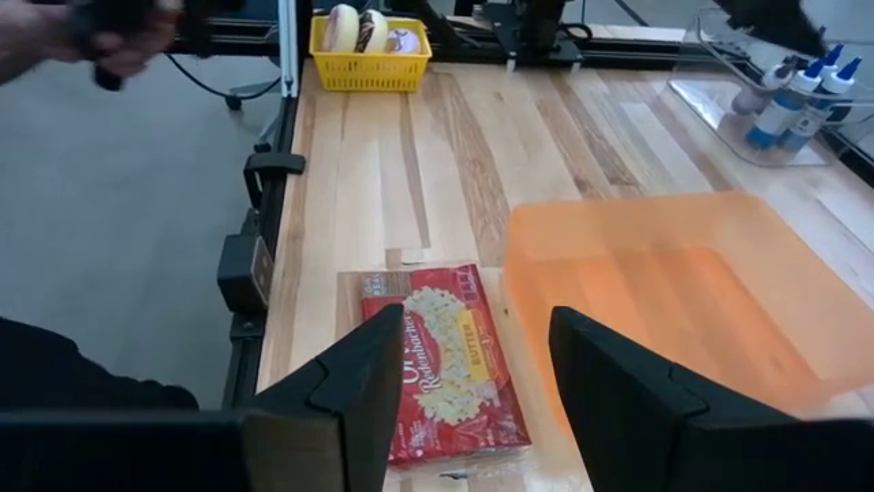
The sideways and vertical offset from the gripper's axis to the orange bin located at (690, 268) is 24.2 cm right and 11.6 cm down.
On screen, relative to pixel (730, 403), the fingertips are higher.
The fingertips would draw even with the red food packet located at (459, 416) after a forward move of 14.7 cm.
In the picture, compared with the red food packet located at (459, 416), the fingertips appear higher.
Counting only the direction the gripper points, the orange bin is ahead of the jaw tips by 30.9 cm.
